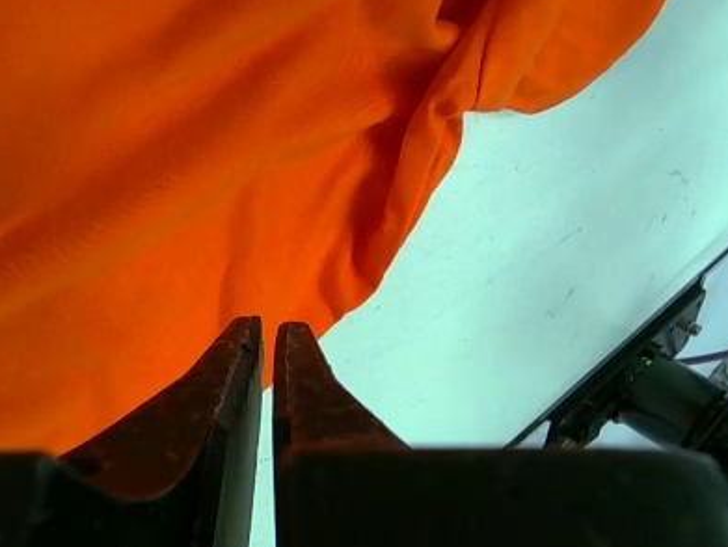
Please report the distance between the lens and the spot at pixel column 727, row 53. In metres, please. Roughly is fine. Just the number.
0.42

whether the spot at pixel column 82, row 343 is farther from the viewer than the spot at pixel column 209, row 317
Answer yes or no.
No.

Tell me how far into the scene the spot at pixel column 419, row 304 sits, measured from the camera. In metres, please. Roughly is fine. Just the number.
0.31

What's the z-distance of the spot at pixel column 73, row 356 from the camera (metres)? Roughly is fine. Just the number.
0.19

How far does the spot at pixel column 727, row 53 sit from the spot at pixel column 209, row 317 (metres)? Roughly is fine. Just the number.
0.35

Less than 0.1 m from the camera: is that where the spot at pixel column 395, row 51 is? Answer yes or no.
No.

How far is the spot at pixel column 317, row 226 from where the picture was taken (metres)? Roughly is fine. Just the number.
0.24

